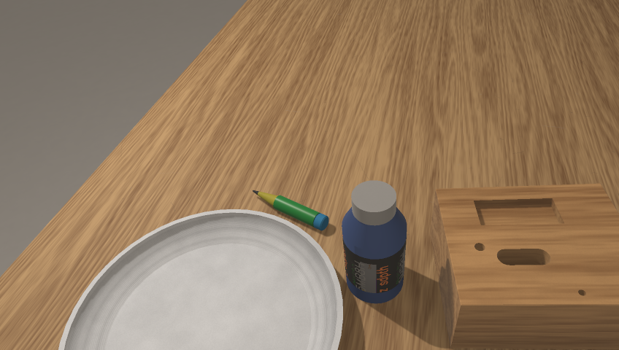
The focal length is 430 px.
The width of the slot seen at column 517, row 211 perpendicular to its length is 0.025 meters.
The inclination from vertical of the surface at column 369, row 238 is 28°.
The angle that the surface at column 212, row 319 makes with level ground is 0°.
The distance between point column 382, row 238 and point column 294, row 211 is 0.129 meters.
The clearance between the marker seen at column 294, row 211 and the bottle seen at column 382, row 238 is 0.043 meters.
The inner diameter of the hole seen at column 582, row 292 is 0.004 meters.
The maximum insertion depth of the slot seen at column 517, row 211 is 0.007 meters.
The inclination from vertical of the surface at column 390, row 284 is 0°.
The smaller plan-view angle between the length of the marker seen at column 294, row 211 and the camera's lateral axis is 35°.
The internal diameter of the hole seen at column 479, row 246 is 0.007 meters.
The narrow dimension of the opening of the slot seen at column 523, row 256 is 0.013 meters.
